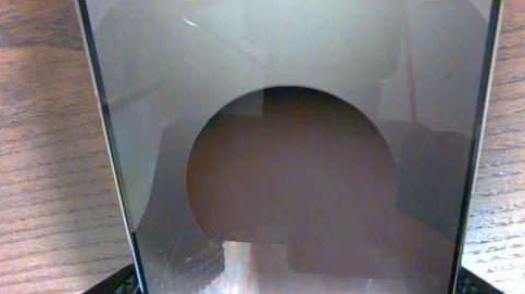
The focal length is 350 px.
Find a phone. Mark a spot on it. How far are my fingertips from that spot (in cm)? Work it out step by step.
Where the fingertips would meet: at (296, 286), depth ~ 9.5 cm
Phone: at (292, 78), depth ~ 6.7 cm
Ahead = object depth - fingertip depth = 6.7 - 9.5 = -2.8 cm
Right of the fingertips ~ 0.0 cm
Down from the fingertips ~ -4.9 cm
Total distance = sqrt(ahead**2 + right**2 + down**2) = sqrt((-2.8)**2 + 0.0**2 + (-4.9)**2) = 5.6 cm
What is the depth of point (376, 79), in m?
0.066
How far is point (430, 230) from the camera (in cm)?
7.7
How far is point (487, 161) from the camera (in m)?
0.083
